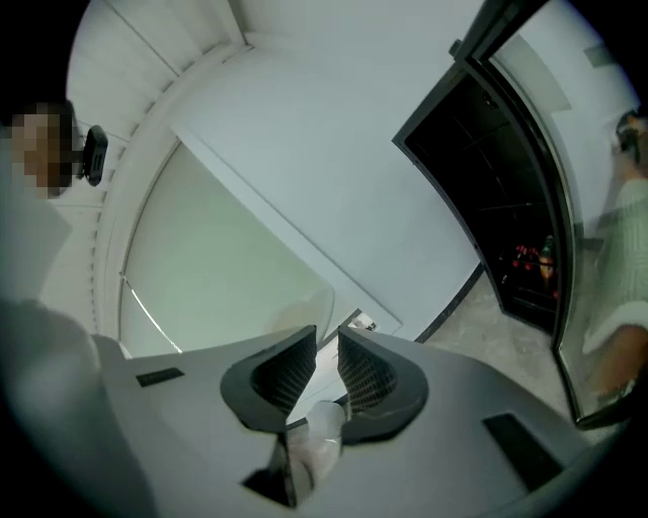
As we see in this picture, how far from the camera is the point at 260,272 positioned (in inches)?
32.40

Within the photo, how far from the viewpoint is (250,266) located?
2.693 ft

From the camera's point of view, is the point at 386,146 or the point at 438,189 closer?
the point at 438,189

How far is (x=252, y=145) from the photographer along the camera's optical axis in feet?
2.272

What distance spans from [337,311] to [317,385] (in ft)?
1.980

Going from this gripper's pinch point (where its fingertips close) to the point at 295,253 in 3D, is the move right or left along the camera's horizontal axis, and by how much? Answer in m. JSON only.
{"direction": "left", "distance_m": 0.134}

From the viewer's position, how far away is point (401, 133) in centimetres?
35.2

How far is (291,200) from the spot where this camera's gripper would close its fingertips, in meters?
0.711

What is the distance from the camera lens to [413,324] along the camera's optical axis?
78.5 cm

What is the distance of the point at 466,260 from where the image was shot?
2.420ft

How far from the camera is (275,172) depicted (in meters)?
0.709

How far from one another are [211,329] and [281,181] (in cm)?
109.1

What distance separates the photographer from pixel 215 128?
680 millimetres

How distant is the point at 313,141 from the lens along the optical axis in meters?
0.686

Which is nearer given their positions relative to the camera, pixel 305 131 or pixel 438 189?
pixel 438 189

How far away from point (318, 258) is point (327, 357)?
63.9 cm

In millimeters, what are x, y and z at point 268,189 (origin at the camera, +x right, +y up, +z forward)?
(-277, 327, 720)

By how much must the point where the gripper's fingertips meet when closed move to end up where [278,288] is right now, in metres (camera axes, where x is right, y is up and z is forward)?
(-0.244, -0.143, 0.724)

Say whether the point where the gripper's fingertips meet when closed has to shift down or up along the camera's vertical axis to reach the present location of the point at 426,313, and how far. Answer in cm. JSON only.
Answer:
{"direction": "down", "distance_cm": 29.8}

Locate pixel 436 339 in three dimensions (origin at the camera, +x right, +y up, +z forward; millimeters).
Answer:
(699, -528, 747)

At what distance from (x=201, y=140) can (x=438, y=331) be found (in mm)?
1940

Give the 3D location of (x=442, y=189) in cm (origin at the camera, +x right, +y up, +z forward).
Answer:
(38.2, 20.7, 39.7)

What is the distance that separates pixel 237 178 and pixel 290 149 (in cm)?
32.1

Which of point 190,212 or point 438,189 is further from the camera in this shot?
point 190,212

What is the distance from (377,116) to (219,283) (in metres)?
1.350
